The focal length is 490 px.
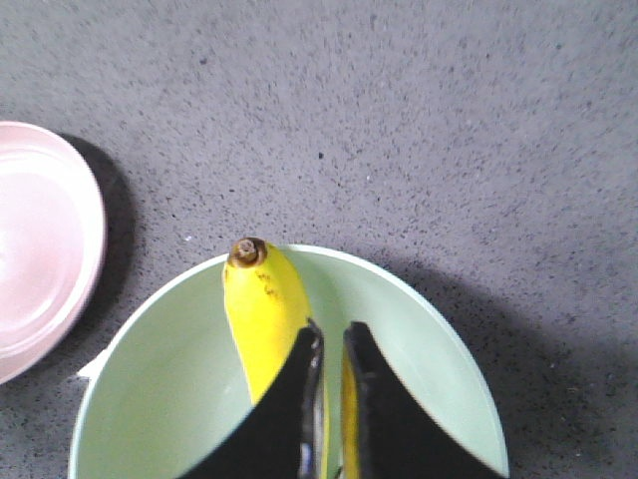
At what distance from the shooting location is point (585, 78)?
1.117ft

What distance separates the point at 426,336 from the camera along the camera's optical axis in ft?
0.77

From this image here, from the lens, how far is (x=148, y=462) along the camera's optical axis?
25.8 centimetres

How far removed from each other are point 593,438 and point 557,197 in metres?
0.15

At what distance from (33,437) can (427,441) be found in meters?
0.35

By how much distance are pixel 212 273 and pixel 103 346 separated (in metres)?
0.14

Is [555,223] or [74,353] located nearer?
[555,223]

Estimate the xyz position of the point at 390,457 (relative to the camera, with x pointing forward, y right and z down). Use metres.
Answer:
(0.066, 0.009, 0.031)

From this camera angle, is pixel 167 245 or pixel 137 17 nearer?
pixel 167 245

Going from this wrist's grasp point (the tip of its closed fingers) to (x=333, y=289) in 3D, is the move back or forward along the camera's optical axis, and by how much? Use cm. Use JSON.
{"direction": "forward", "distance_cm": 14.6}

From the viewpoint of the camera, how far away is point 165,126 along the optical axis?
14.93 inches

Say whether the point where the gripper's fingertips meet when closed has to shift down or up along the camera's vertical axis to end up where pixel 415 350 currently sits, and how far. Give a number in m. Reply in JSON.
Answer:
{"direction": "down", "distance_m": 0.032}

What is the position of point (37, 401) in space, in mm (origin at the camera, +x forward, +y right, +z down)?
(334, -194, 117)

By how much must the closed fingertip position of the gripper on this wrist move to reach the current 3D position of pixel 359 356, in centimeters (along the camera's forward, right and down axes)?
(-2.2, 0.6, -0.7)

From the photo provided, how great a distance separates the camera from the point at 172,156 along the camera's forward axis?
37.1 cm

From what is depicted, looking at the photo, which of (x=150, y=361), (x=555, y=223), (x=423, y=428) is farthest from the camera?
(x=555, y=223)

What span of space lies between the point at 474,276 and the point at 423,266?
0.03 m

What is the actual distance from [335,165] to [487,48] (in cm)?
14.0

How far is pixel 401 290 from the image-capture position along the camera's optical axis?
0.736ft

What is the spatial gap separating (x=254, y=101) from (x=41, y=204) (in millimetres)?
177

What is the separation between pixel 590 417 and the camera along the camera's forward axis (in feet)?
0.93

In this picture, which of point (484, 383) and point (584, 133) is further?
point (584, 133)

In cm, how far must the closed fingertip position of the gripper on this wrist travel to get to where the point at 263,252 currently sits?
10.6

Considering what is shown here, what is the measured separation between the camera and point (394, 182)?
33.9 cm

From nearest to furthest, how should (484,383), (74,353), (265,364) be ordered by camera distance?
(484,383)
(265,364)
(74,353)

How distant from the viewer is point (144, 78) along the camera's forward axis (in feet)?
1.30

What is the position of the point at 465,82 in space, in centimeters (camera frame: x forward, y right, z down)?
(35.3, 10.2, -10.5)
